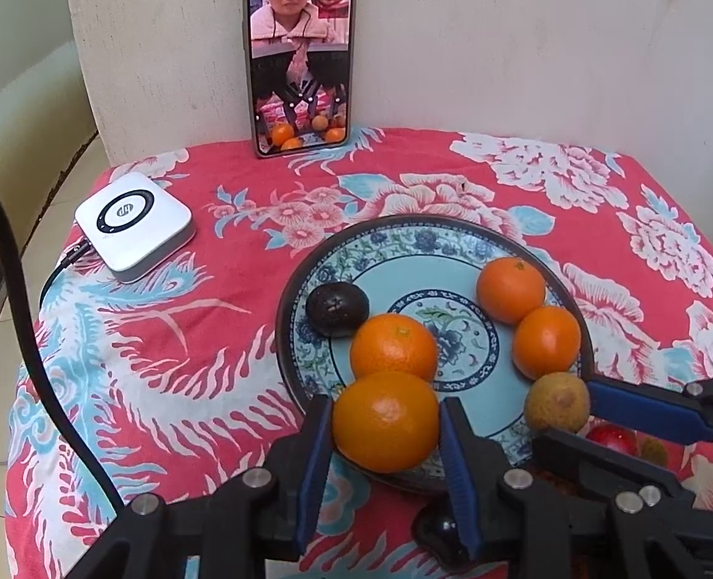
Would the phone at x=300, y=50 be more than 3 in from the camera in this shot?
Yes.
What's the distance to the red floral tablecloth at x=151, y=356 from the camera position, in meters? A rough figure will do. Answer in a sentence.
The distance between the lens and the red floral tablecloth at x=151, y=356 is 0.16 m.
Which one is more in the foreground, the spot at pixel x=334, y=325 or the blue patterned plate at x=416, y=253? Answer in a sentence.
In the depth comparison of the spot at pixel x=334, y=325 and the blue patterned plate at x=416, y=253, the closer one is the spot at pixel x=334, y=325.
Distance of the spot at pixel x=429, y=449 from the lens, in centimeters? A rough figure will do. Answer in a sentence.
Relative to the camera, the spot at pixel x=429, y=449 sits at a depth of 11 cm.
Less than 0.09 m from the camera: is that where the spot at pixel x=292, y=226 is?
No.
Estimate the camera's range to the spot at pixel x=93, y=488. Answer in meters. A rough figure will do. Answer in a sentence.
The spot at pixel x=93, y=488 sits 0.12 m from the camera.
